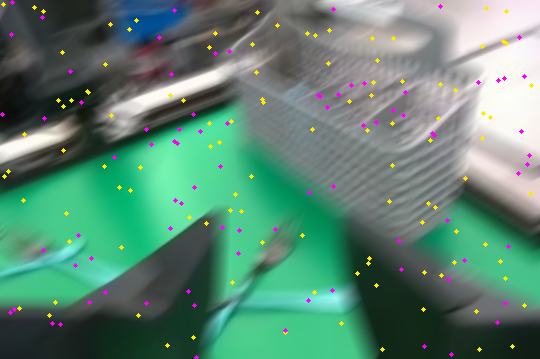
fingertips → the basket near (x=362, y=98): 0.366 metres.
